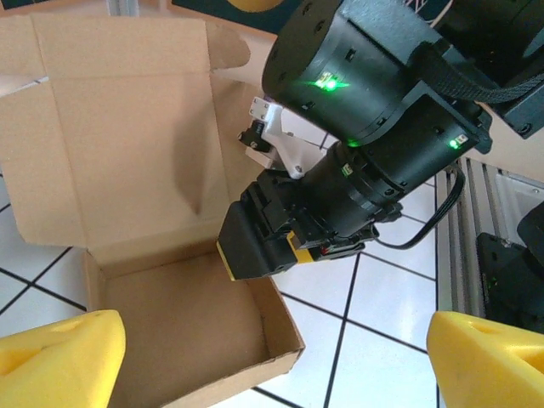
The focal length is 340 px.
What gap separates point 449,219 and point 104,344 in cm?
51.7

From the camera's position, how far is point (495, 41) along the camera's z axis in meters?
0.160

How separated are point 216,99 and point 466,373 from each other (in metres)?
0.318

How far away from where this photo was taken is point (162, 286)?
1.133 feet

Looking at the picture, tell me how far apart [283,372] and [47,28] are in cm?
35.3

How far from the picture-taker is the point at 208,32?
12.84 inches

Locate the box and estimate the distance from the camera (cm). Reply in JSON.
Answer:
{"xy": [170, 331], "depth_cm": 31.4}

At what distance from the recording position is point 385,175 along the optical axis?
0.196 meters

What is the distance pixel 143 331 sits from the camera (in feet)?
1.018

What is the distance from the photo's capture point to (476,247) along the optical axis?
46.2 cm

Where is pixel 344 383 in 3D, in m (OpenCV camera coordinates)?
(0.068, 0.163, 0.307)

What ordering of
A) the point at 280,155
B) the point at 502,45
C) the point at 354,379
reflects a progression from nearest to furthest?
the point at 502,45
the point at 280,155
the point at 354,379

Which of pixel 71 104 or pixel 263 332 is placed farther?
pixel 263 332

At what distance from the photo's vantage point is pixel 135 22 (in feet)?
0.975

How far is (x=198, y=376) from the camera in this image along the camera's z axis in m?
0.290

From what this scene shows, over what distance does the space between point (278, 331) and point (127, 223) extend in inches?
6.81

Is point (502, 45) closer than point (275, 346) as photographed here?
Yes

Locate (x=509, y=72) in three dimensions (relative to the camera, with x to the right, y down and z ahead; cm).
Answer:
(11.2, -6.3, 15.6)
